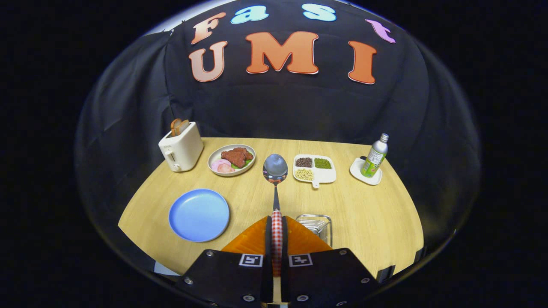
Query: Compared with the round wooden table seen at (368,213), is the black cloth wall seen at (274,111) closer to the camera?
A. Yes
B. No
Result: B. No
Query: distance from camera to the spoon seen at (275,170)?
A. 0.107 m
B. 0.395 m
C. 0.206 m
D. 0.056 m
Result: C. 0.206 m
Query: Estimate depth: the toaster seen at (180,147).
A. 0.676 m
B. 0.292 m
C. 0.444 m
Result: C. 0.444 m
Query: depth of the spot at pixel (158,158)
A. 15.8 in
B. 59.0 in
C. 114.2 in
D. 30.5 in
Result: D. 30.5 in
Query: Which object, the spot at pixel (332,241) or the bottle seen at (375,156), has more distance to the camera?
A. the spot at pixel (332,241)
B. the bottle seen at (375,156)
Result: B. the bottle seen at (375,156)
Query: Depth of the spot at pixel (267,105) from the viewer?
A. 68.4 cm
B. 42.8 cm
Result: A. 68.4 cm
